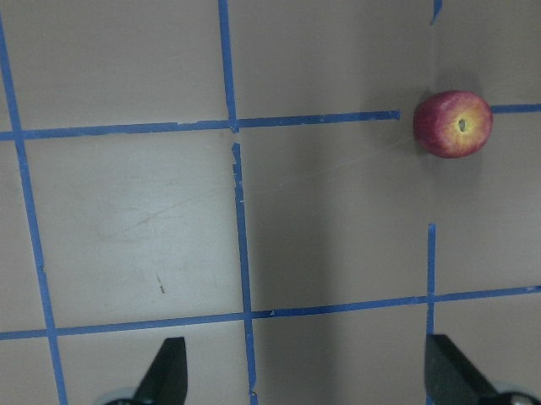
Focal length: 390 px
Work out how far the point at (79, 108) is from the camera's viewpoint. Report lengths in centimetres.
43.4
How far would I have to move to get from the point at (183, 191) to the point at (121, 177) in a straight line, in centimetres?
7.1
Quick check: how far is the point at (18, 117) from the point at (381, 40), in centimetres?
41.6
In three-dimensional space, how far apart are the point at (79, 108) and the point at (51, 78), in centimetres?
4.2
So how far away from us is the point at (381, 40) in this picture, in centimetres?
44.9
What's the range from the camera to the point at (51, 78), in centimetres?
42.5
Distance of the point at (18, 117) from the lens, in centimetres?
43.0
